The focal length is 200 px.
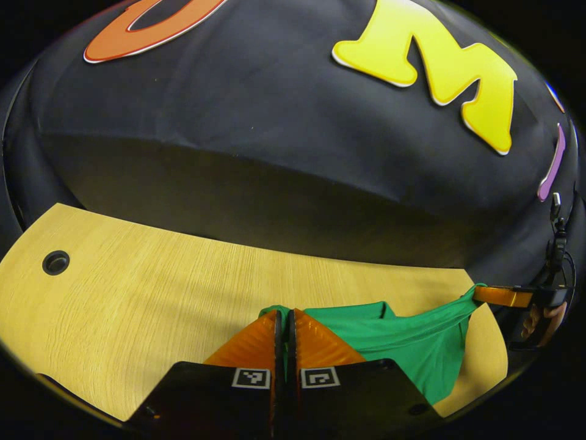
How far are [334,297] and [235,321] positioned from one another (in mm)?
158

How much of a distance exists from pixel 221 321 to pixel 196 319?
0.033 m

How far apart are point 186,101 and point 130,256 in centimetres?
27.2

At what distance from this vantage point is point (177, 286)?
9.04 inches

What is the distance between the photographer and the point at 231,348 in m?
0.075

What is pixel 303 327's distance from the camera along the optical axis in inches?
4.20

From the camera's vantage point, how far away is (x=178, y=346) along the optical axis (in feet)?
0.526

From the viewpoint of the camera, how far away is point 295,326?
10.8 cm

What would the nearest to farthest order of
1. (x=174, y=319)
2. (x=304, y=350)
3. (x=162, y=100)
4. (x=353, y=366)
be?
(x=353, y=366) < (x=304, y=350) < (x=162, y=100) < (x=174, y=319)

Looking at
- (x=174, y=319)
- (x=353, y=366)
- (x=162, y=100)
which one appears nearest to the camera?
(x=353, y=366)

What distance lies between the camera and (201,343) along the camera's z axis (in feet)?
0.573

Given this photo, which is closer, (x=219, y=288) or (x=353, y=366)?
(x=353, y=366)

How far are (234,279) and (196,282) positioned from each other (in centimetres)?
5.7

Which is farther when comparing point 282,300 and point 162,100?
point 282,300

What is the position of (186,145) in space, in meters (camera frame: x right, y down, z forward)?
(-0.117, -0.093, 0.177)

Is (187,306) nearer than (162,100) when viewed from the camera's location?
No

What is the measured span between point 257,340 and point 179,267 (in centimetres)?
22.7

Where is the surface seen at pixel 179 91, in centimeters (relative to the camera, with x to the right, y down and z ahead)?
(-11.8, -15.1, 13.3)

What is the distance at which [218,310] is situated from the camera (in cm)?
22.2

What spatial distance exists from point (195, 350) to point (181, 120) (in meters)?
0.300

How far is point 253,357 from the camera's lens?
0.224ft

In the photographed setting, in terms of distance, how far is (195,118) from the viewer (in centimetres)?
15.9

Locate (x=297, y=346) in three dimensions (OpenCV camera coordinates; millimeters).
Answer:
(2, 76, 83)
